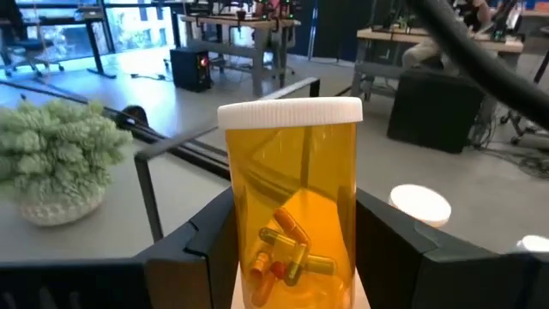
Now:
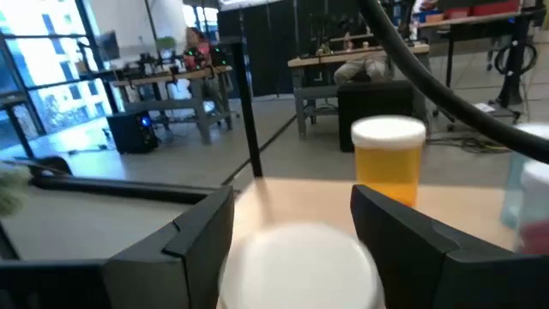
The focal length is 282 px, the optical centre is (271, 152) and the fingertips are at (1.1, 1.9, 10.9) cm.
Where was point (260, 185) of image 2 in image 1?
[303, 195]
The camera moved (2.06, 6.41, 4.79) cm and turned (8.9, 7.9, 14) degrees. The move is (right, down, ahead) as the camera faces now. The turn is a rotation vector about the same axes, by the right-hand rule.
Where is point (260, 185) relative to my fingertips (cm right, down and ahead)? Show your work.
Same point in image 1: (303, 195)
Lens distortion: small
Corrected for the turn = (303, 195) rotated by (-8.9, -7.9, -14) degrees = (280, 236)
Disparity in y = 236 - 185 = 51 px
Pixels from centre = 236 - 152 = 84 px
Depth = (focal length * move down - pixels from centre * move ahead) / disparity = (282 * 6.41 - 84 * 4.79) / 51 = (1807.62 - 402.36) / 51 = 1405.26 / 51 = 27.6 cm
Right of the camera = (x - centre x) * depth / focal length = (260 - 271) * 27.6 / 282 = -1.1 cm
Down from the camera = (y - centre y) * depth / focal length = (185 - 152) * 27.6 / 282 = 3.2 cm
From the fingertips = (right, down, depth) - fingertips = (-1.1, 3.2, 27.6) - (1.1, 1.9, 10.9) = (-2.2, 1.3, 16.7) cm
Between the fingers? no
